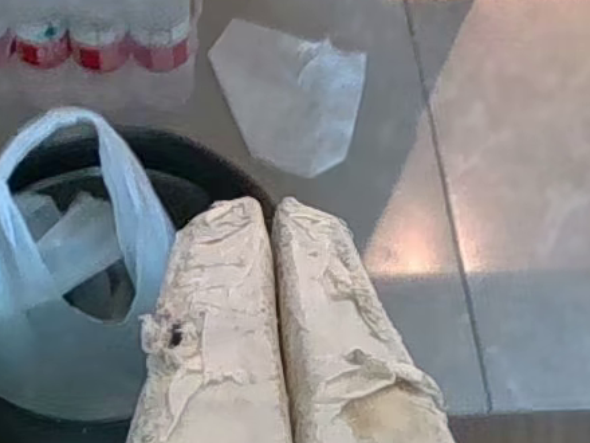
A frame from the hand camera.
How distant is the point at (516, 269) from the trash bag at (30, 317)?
21.7 inches
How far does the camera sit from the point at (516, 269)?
34.6 inches
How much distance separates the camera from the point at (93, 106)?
37.2 inches
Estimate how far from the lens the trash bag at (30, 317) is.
18.1 inches
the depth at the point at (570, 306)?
33.9 inches
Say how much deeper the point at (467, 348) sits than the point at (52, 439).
16.9 inches
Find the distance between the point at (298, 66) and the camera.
39.9 inches
